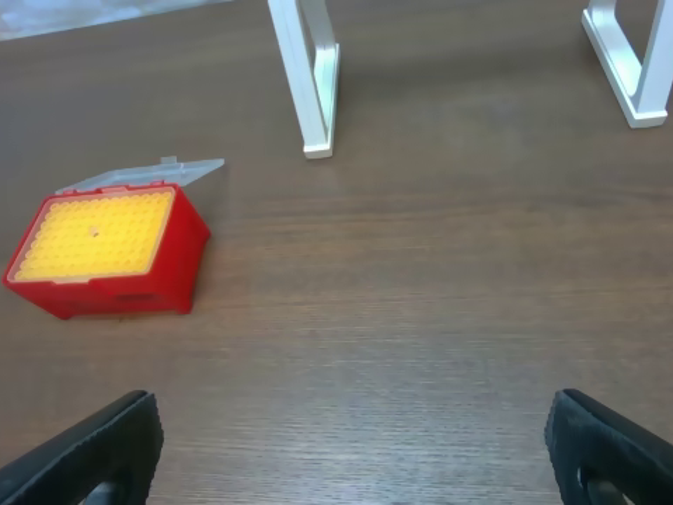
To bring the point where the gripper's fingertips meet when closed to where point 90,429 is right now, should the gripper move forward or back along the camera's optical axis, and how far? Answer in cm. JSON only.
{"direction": "back", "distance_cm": 2.1}

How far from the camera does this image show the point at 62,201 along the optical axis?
0.380m

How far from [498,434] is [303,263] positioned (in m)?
0.187

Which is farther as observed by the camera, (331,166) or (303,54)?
(331,166)

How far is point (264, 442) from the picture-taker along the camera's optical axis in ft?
0.972

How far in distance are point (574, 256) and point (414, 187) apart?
0.448ft

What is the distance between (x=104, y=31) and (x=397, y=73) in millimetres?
454

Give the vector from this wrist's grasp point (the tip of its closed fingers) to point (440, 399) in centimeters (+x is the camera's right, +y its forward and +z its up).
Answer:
(6.3, 18.9, -6.2)

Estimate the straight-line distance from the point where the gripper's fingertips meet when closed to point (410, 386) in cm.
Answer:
21.0

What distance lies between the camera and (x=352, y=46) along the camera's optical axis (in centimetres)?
52.2

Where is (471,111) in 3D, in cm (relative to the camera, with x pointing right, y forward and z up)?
(12.7, 42.6, 13.2)

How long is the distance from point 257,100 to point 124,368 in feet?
0.999

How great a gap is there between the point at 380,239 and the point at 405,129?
0.126 m

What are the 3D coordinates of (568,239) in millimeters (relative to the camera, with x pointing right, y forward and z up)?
(171, 331, 10)

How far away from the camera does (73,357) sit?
0.363 meters

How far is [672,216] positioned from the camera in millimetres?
324

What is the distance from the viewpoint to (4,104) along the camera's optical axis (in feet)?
1.984

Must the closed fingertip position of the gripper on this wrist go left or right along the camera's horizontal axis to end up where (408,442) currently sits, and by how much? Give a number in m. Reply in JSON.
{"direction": "right", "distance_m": 0.040}

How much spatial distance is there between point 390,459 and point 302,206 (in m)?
0.217

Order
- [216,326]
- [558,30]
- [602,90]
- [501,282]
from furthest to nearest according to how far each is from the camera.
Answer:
1. [558,30]
2. [602,90]
3. [216,326]
4. [501,282]

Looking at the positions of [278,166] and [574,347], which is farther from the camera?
[278,166]

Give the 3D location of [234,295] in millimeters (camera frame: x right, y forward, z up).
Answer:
(-80, 365, -34)

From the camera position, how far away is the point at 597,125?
1.263ft

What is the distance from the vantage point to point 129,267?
0.324 m

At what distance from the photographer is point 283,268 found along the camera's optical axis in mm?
369

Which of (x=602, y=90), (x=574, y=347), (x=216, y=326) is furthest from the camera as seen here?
(x=602, y=90)

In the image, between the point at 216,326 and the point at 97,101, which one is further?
the point at 97,101
